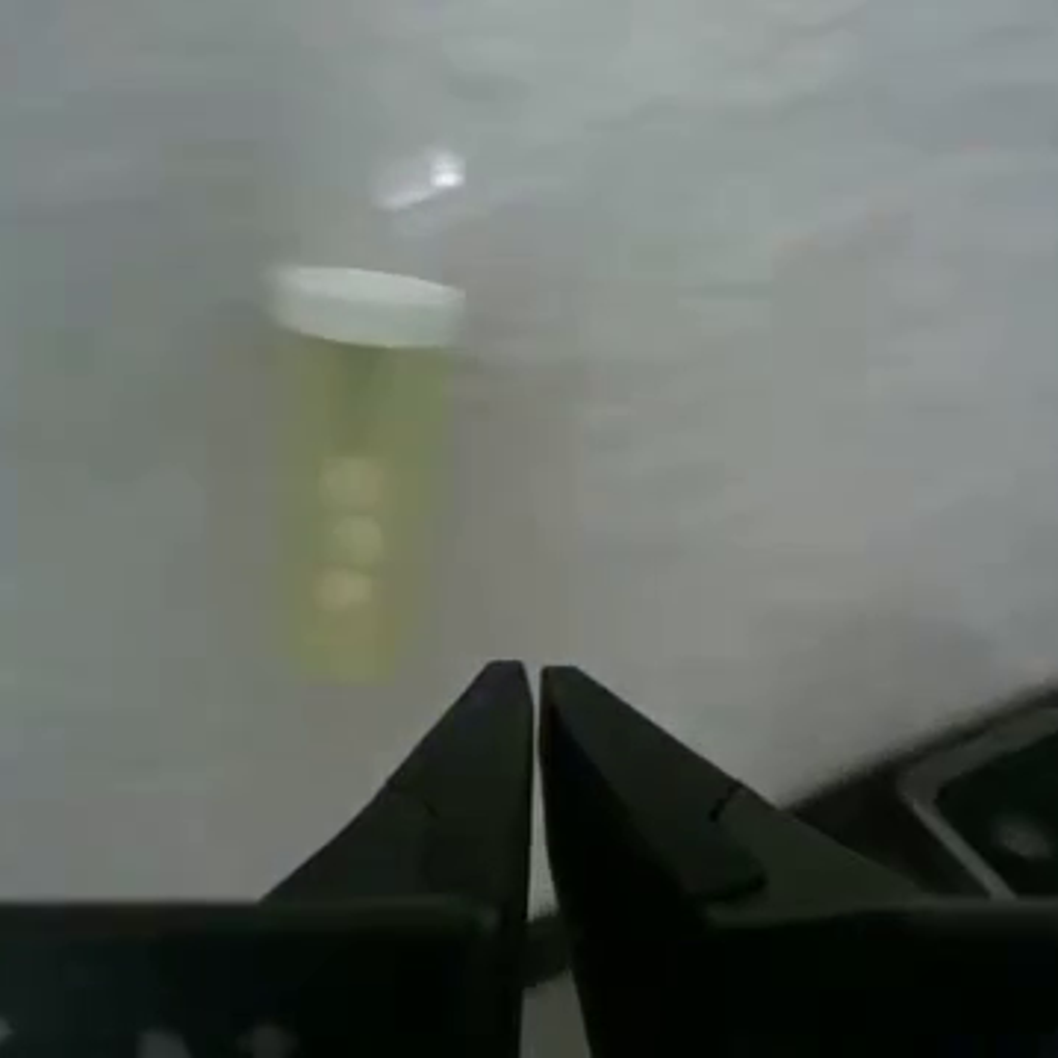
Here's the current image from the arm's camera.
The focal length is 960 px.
Measure the width of the white cap from the image. I need it in inches. Answer: 0.4 inches
Give the depth of the white cap relative to the camera. I need it in inches. Answer: 6.0 inches
Can u tell how long the white cap is
I need it in inches. Answer: 1.2 inches
